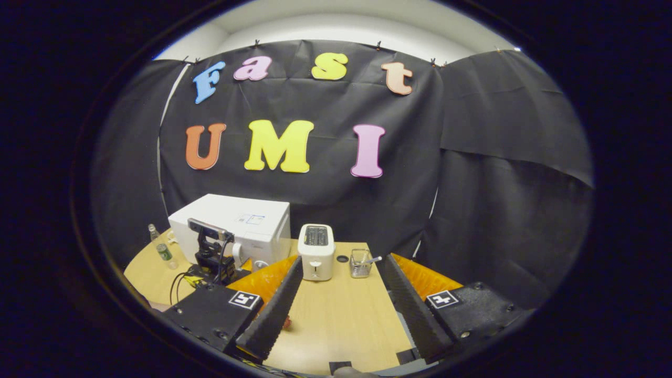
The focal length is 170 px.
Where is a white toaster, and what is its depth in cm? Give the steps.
Position in the image: (316, 251)
Opposite edges: (298, 252), (334, 252)
Apparent span = 334 - 298 = 36 px
Real span ≈ 11.5 cm
Distance = focal length × real span / apparent span = 170 × 11.5 / 36 = 54.3 cm
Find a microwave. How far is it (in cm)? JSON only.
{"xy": [236, 220], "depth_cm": 46.0}
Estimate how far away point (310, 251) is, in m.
0.51
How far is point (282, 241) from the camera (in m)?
0.56
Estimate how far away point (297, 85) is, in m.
0.72
